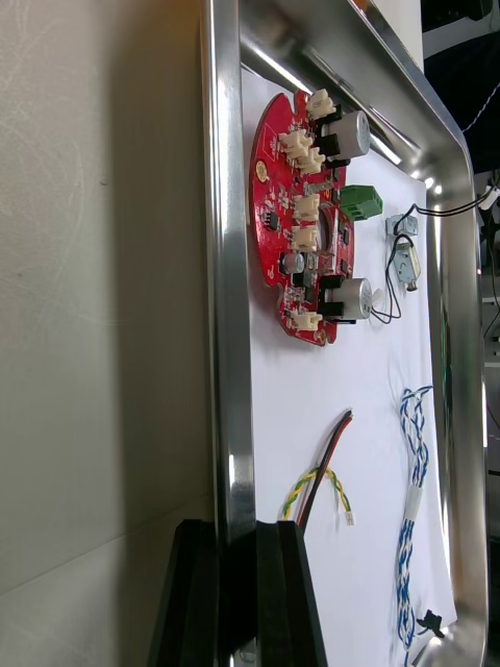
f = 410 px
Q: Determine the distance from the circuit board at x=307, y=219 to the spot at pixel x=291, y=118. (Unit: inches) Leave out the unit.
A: 1.4
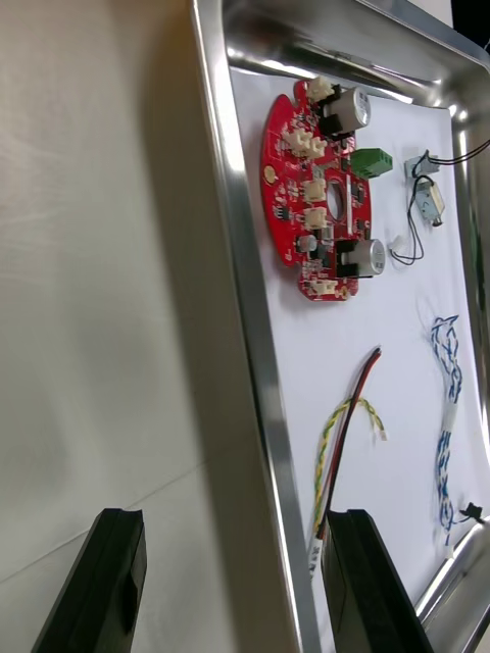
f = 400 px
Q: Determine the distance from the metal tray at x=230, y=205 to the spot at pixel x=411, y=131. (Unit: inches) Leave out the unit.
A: 7.3
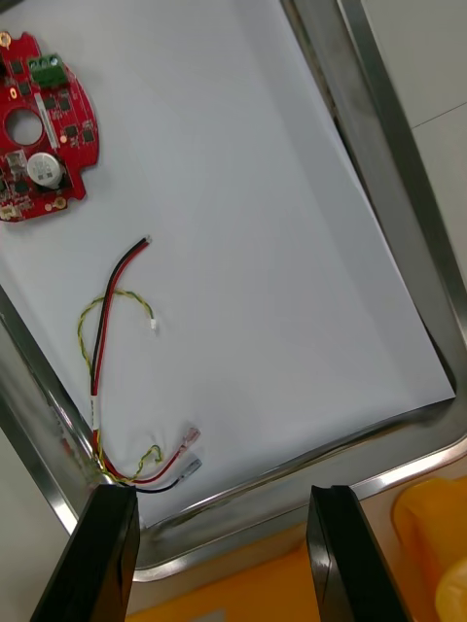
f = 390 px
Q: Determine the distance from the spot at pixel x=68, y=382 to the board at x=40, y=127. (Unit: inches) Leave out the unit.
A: 5.8
